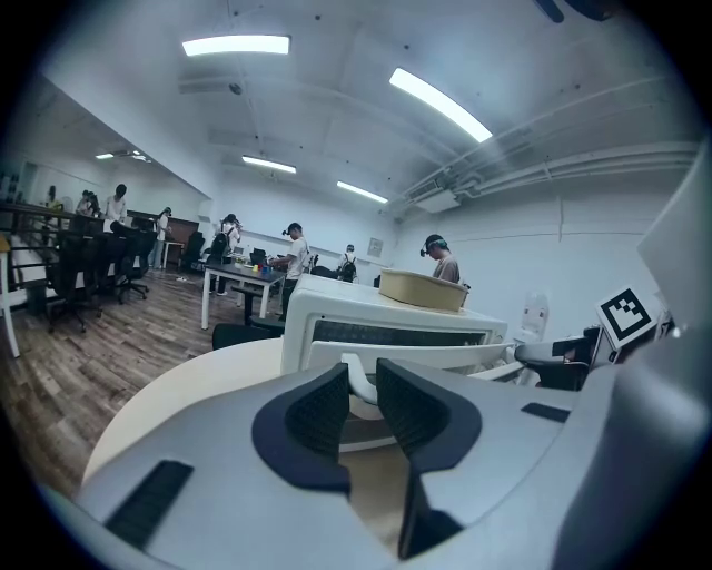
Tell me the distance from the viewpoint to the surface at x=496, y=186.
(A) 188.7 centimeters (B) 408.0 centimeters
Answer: A
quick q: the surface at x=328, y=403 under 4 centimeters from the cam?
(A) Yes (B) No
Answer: B
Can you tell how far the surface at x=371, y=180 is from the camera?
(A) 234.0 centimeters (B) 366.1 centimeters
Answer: B
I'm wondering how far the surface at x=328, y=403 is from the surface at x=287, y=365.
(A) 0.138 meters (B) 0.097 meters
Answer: B
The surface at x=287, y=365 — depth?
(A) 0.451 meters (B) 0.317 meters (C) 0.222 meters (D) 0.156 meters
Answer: D
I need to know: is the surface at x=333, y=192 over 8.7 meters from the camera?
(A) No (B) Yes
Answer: A
